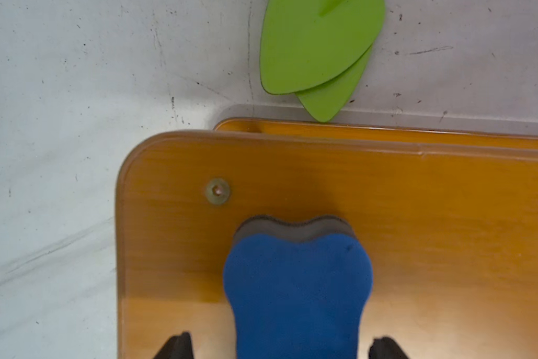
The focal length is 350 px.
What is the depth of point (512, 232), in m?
0.108
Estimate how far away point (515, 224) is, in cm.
10.8
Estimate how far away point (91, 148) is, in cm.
24.9
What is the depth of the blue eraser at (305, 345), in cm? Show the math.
True span ~ 3.1 cm
Edge pixels: (236, 345), (357, 345)
Span in the image = 357 - 236 = 121 px
Distance from the camera = focal length * true span / span in the image = 350 * 3.1 / 121 = 9.0 cm
